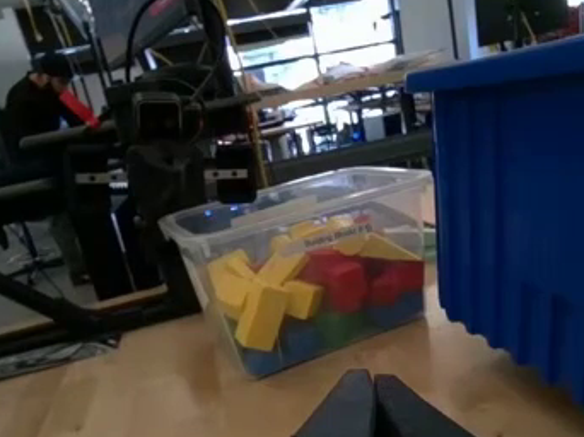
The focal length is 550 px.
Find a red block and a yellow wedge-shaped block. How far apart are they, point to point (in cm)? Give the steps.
Red block: pixel (344, 273), depth ~ 56.0 cm
Yellow wedge-shaped block: pixel (280, 270), depth ~ 53.4 cm
Gap in the image plane ~ 6.2 cm
Depth gap = 56.0 - 53.4 = 2.6 cm
Total distance = sqrt(gap in the image plane**2 + depth gap**2) = sqrt(6.2**2 + 2.6**2) = 6.7 cm
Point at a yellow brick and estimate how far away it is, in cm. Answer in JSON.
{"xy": [378, 248], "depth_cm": 57.0}
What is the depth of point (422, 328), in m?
0.581
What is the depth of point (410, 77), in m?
0.428
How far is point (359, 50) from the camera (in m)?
4.973
